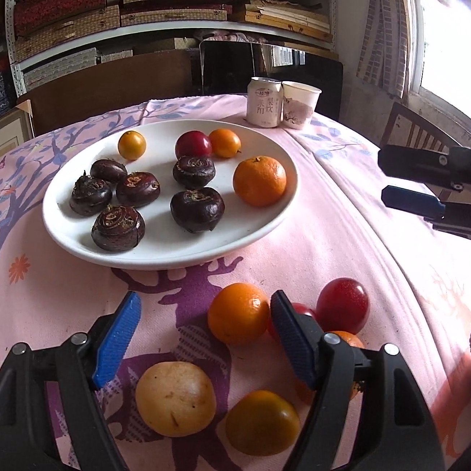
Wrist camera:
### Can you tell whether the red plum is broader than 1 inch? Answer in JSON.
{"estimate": true}

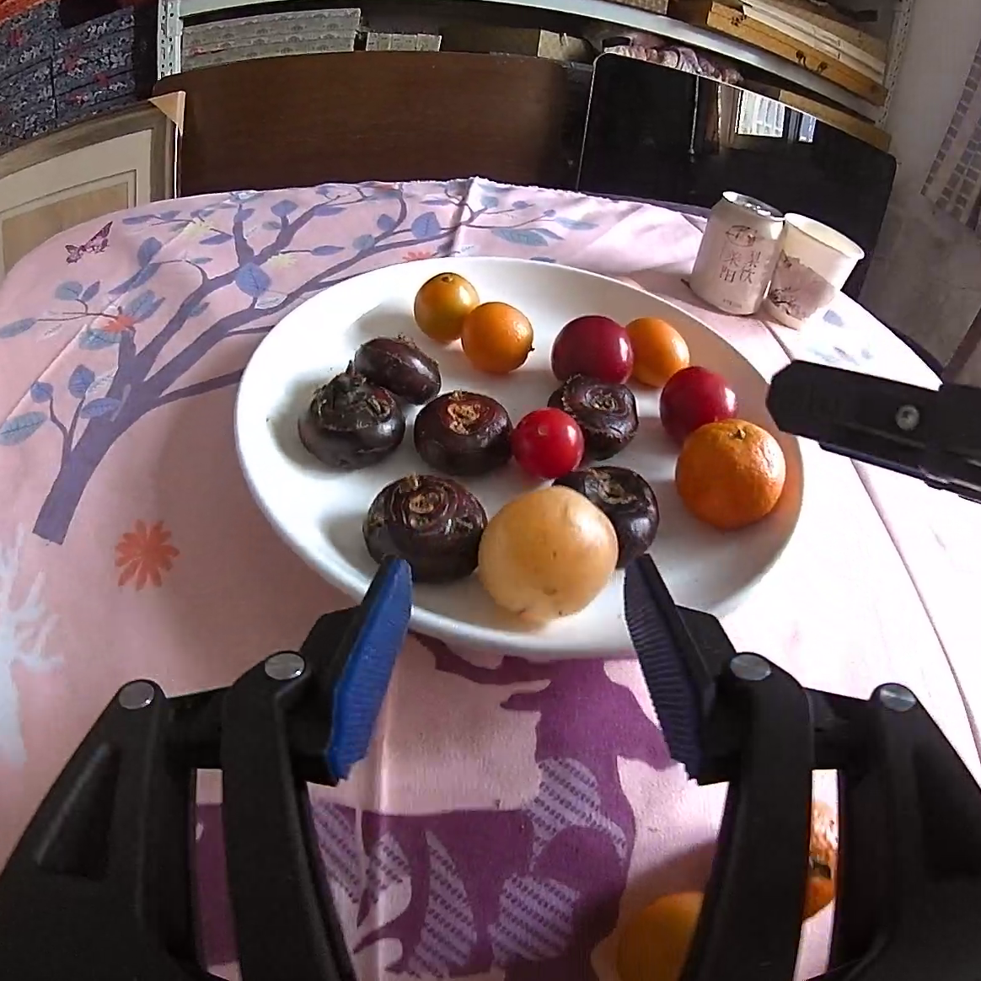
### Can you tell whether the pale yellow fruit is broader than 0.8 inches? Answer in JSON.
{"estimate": true}

